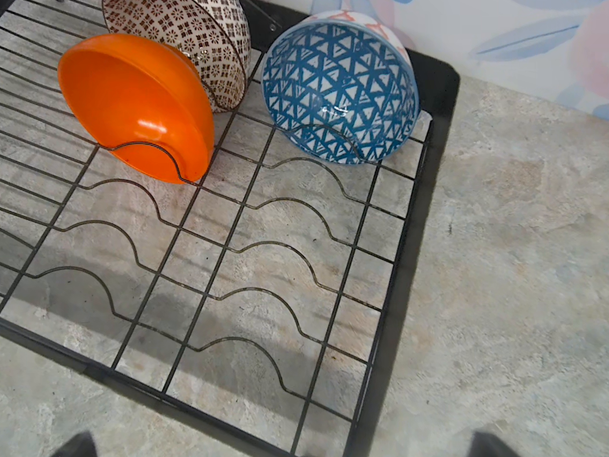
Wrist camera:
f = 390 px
- Because of the orange bowl at x=135, y=94, which side of the frame is the risky lane, left or right?
- Left
- Is it false that the orange bowl at x=135, y=94 sits left of the photo's centre?
- No
